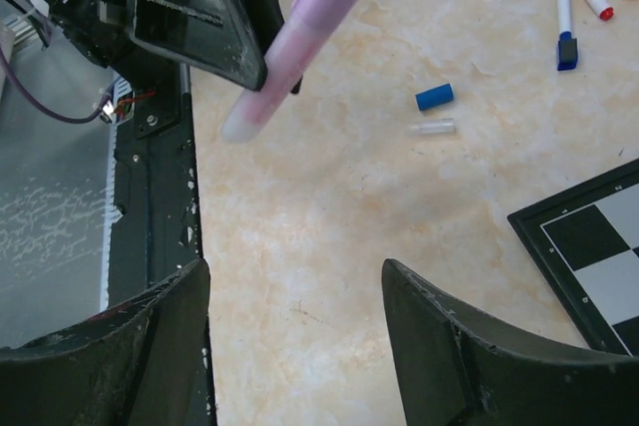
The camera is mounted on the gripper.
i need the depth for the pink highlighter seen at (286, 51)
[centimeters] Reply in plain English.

Approximately 16.9 cm.

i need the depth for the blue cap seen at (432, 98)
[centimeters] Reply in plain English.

Approximately 34.3 cm.

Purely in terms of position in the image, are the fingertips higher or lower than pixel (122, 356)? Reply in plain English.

The fingertips are higher in the image.

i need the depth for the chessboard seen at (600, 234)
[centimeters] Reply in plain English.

Approximately 24.5 cm.

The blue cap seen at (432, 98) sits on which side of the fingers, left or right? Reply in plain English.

Right, no doubt.

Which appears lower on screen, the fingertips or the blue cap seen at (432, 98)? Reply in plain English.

In the photo, the fingertips appear lower than the blue cap seen at (432, 98).

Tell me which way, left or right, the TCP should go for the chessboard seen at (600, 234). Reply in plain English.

right

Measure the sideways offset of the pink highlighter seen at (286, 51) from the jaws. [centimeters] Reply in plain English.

Probably 0.5 cm to the left.

